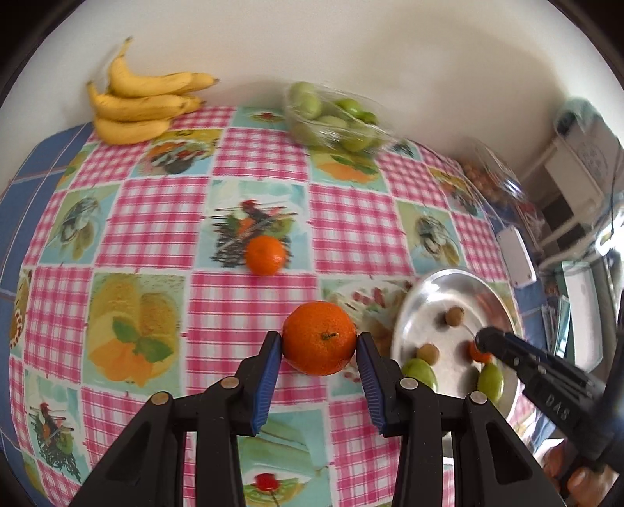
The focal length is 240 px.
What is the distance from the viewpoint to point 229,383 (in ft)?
0.236

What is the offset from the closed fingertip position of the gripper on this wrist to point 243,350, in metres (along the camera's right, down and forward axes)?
(-0.063, 0.030, 0.062)

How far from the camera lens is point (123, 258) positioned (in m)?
0.189

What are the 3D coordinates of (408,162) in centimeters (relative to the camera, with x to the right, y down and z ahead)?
(17.1, -20.8, 38.6)

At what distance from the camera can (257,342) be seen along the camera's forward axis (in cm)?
19.9

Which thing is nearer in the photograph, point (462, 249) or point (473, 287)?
point (473, 287)

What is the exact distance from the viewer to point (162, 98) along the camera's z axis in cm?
21.7

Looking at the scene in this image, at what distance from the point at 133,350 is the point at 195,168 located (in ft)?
0.735

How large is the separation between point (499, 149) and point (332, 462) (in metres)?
0.734

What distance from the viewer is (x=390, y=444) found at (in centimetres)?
18.5

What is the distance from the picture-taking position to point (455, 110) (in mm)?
360

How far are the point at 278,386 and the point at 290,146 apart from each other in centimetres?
31.5

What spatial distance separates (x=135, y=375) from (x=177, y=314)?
0.073m

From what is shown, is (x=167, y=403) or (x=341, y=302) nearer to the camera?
(x=167, y=403)

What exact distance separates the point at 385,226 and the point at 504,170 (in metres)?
0.371

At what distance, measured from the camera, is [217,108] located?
32.4 cm

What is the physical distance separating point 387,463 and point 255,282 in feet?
0.738

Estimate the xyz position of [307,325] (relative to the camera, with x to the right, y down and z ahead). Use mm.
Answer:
(-4, 23, 109)

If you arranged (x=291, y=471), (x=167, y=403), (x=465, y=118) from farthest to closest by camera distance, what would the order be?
1. (x=465, y=118)
2. (x=291, y=471)
3. (x=167, y=403)

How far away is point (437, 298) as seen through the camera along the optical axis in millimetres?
266

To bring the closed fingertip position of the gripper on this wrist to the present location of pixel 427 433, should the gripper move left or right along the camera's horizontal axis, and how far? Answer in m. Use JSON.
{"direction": "right", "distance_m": 0.030}

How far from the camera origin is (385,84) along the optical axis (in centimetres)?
32.8

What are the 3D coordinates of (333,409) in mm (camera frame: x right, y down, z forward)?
(15, 121, 190)

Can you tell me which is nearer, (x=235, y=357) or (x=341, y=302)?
(x=235, y=357)

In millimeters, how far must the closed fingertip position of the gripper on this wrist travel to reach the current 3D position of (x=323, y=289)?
108

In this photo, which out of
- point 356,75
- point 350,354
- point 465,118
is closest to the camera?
point 350,354

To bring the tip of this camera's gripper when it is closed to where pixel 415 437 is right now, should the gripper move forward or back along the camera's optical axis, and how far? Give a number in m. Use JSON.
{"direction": "back", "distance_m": 0.082}
